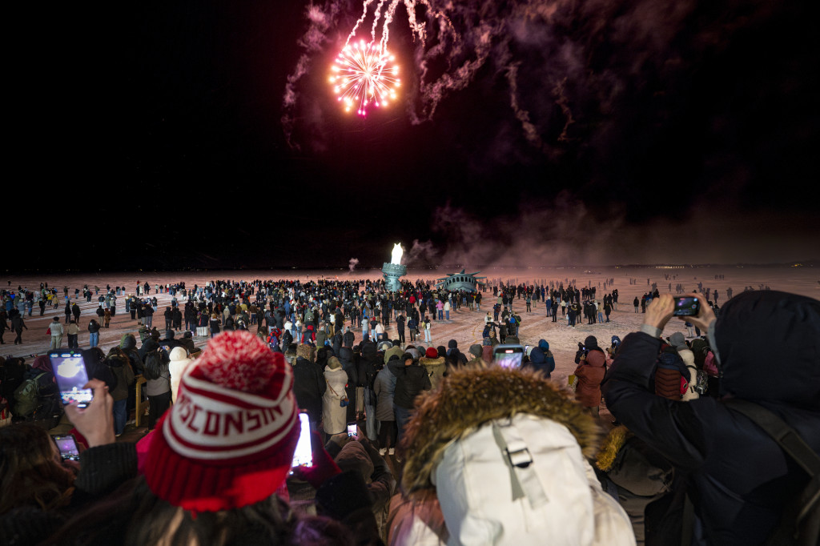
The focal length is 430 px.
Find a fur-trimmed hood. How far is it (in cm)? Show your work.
Pixel: (480, 408)
Edges: (405, 433), (571, 395)
Span in pixels = √((571 - 405)² + (433 - 395)²) = 170 px
Actual span ≈ 26.5 cm
Distance from the camera = focal length × actual span / span in pixels = 430 × 26.5 / 170 = 67.0 cm
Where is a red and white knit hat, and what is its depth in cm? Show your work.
Pixel: (226, 428)
Edges: (188, 508), (265, 344)
Span in pixels = √((265 - 188)² + (508 - 344)²) = 181 px
Actual span ≈ 27.1 cm
Distance from the camera = focal length × actual span / span in pixels = 430 × 27.1 / 181 = 64.4 cm
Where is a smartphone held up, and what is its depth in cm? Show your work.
Pixel: (303, 444)
Edges: (302, 466), (304, 412)
Span in pixels = √((304 - 302)² + (466 - 412)²) = 54 px
Actual span ≈ 15.7 cm
Distance from the camera = focal length × actual span / span in pixels = 430 × 15.7 / 54 = 125.0 cm
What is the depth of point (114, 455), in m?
0.78
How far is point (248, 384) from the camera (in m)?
0.66
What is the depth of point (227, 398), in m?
0.65
